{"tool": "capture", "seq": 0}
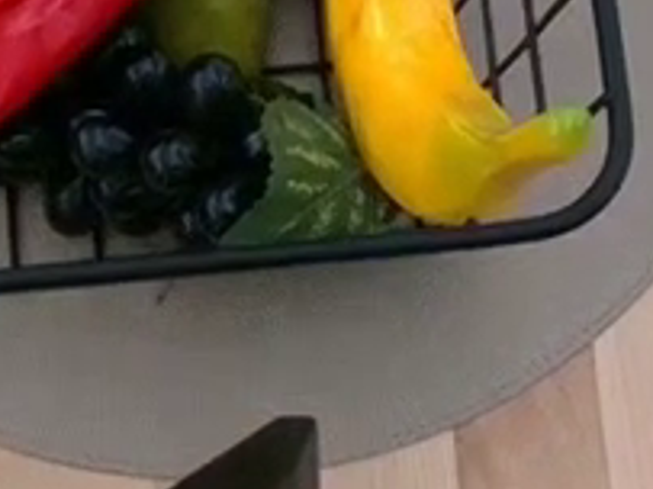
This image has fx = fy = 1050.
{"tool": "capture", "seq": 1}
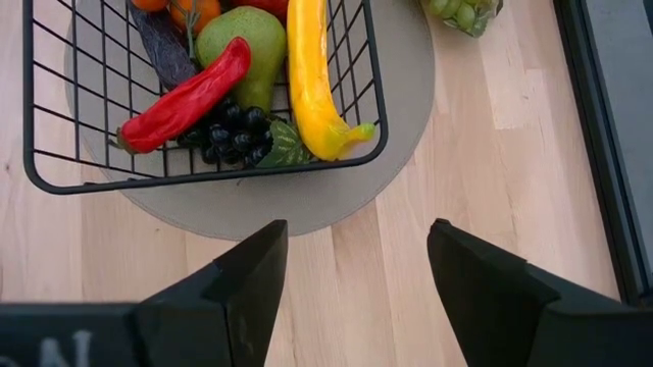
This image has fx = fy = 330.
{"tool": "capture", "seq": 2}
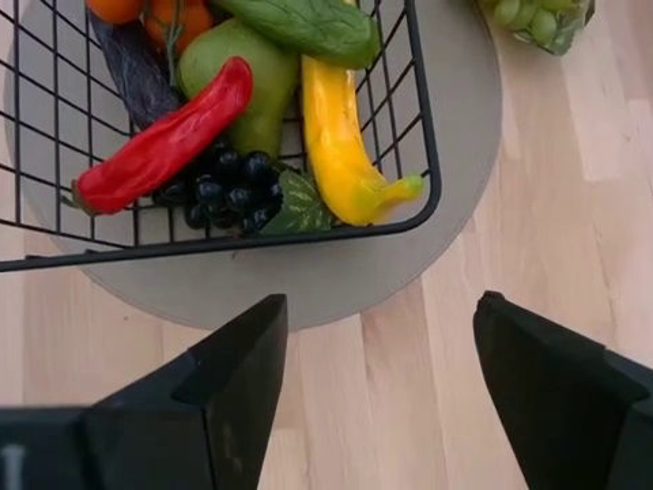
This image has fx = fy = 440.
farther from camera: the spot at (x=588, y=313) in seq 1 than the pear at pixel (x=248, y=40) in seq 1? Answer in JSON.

{"estimate": false}

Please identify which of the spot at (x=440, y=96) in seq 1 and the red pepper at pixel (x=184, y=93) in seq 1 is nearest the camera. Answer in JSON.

{"estimate": "red pepper at pixel (x=184, y=93) in seq 1"}

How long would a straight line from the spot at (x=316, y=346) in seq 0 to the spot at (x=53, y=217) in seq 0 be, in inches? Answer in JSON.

{"estimate_in": 3.4}

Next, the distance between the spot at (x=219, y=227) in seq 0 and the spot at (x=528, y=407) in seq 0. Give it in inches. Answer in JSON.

{"estimate_in": 4.7}

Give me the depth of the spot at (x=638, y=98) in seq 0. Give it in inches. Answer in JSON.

{"estimate_in": 13.6}

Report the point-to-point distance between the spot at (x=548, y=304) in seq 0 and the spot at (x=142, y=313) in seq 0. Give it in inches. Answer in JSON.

{"estimate_in": 5.0}

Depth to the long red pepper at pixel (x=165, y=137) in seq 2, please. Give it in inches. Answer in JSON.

{"estimate_in": 10.1}

